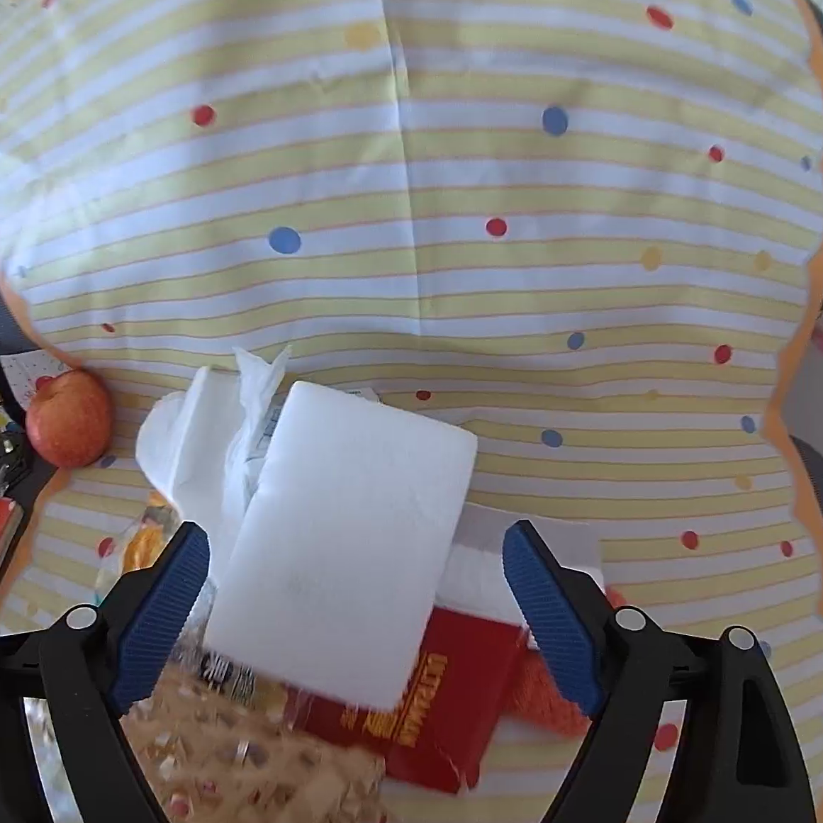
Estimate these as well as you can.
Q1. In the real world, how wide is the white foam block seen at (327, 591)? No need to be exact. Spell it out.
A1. sixty-seven millimetres

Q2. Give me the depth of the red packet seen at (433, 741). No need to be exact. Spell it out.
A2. one hundred thirty-four millimetres

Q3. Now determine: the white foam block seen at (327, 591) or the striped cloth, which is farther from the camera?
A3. the striped cloth

